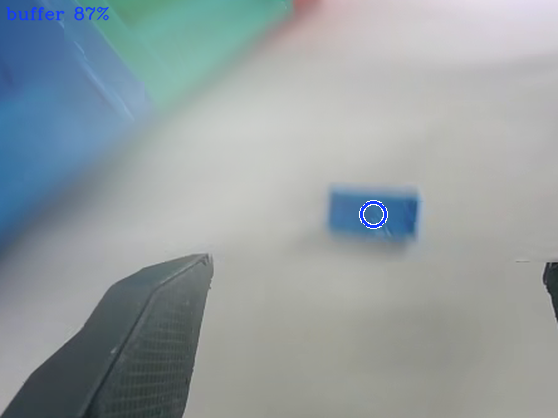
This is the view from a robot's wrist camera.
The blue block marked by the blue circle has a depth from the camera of 182 mm.
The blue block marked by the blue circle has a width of 19 mm.
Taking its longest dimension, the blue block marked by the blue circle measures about 33 mm.
